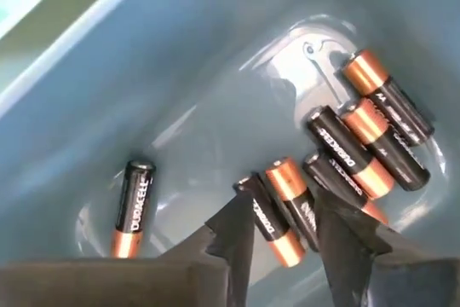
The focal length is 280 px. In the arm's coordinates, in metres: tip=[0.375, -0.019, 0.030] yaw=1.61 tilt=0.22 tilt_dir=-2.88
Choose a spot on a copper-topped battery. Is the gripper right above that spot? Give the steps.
Copper-topped battery: pixel (283, 174)
Going straight down, the gripper lands at: (281, 193)
Gap right in the picture ≈ 0.000 m
Gap up in the picture ≈ 0.009 m
Picture right, in the arm's axes = (cos(yaw), sin(yaw)) = (cos(1.61), sin(1.61)) = (-0.039, 0.999)
Picture up, in the arm's axes = (-sin(yaw), cos(yaw)) = (-0.999, -0.039)
Move = gap right × picture right + gap up × picture up = 0.000 × (-0.039, 0.999) + 0.009 × (-0.999, -0.039) = (-0.009, 0.000) m
Goal = tip + move = (0.375, -0.019) + (-0.009, 0.000) = (0.366, -0.019) m
Length of the move = √((-0.009)² + 0.000²) = 0.009 m
Lined up (within 0.02 m)? 0.009 < 0.02, so yes
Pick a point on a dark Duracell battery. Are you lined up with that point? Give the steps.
Dark Duracell battery: pixel (365, 72)
Going straight down, the gripper lands at: (281, 193)
Gap right in the picture ≈ 0.034 m
Gap up in the picture ≈ 0.052 m
Picture right, in the arm's axes = (cos(yaw), sin(yaw)) = (cos(1.61), sin(1.61)) = (-0.039, 0.999)
Picture up, in the arm's axes = (-sin(yaw), cos(yaw)) = (-0.999, -0.039)
Move = gap right × picture right + gap up × picture up = 0.034 × (-0.039, 0.999) + 0.052 × (-0.999, -0.039) = (-0.053, 0.032) m
Goal = tip + move = (0.375, -0.019) + (-0.053, 0.032) = (0.322, 0.013) m
Length of the move = √((-0.053)² + 0.032²) = 0.062 m
Lined up (within 0.02 m)? 0.062 ≥ 0.02, so no
